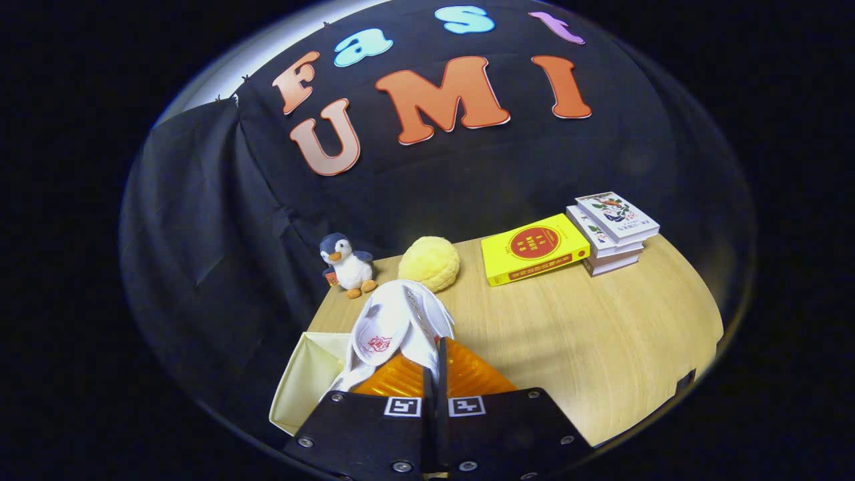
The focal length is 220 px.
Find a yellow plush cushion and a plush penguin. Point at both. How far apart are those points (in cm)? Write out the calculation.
Yellow plush cushion: at (429, 266), depth ~ 52.5 cm
Plush penguin: at (349, 261), depth ~ 63.0 cm
Gap in the image plane ~ 24.7 cm
Depth gap = 63.0 - 52.5 = 10.5 cm
Total distance = sqrt(gap in the image plane**2 + depth gap**2) = sqrt(24.7**2 + 10.5**2) = 26.8 cm
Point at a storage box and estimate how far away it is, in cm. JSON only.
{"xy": [316, 363], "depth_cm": 33.1}
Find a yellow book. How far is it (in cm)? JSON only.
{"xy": [548, 244], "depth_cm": 50.7}
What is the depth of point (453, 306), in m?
0.520
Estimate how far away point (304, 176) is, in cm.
75.9
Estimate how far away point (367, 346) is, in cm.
13.0
